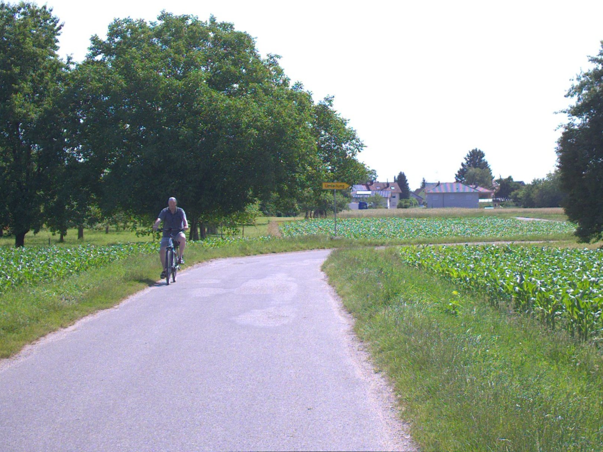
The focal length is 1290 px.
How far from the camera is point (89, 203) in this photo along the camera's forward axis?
220ft

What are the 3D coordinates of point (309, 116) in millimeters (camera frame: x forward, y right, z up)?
(65124, 400, 5460)

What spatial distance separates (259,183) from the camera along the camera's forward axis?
65.7m

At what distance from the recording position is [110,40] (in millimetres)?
71450

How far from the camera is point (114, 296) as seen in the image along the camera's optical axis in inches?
853

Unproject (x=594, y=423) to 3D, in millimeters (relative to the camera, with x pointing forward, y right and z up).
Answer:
(7300, 1659, -1114)

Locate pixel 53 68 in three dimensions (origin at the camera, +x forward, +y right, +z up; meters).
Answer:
(71.34, -13.67, 8.64)

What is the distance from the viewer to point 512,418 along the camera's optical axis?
7.51 metres

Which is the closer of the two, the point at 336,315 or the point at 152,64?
the point at 336,315

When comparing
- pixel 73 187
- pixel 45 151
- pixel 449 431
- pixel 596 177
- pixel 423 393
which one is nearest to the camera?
pixel 449 431

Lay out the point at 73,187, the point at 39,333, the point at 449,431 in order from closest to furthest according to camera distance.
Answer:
the point at 449,431 → the point at 39,333 → the point at 73,187

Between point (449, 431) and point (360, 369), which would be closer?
point (449, 431)

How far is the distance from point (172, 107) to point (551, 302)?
4927cm

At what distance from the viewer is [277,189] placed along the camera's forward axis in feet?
216

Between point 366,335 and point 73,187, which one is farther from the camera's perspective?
point 73,187

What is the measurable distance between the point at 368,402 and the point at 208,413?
1.38m

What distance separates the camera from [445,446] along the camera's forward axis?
7935mm

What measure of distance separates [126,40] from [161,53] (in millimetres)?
5618

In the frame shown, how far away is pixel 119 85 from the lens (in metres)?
65.1

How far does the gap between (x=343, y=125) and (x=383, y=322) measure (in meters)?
55.8

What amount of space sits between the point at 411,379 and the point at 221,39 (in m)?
59.9

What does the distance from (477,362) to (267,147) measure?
5375 cm

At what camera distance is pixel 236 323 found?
17154 mm
